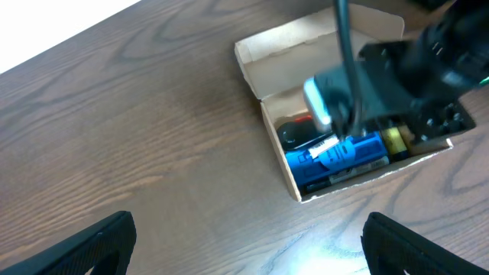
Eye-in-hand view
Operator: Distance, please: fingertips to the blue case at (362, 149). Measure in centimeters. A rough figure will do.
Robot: 32
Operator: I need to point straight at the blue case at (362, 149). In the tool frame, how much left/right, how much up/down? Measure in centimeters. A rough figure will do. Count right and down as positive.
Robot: 17, 10
